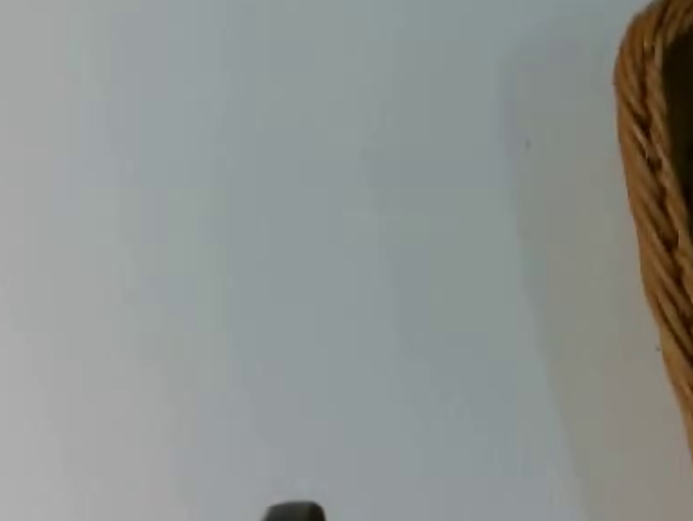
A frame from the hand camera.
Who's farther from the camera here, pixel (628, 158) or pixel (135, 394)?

pixel (135, 394)

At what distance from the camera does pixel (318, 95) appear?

41.5 cm

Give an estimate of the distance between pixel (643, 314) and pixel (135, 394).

18.0 cm

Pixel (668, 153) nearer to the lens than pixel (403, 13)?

yes

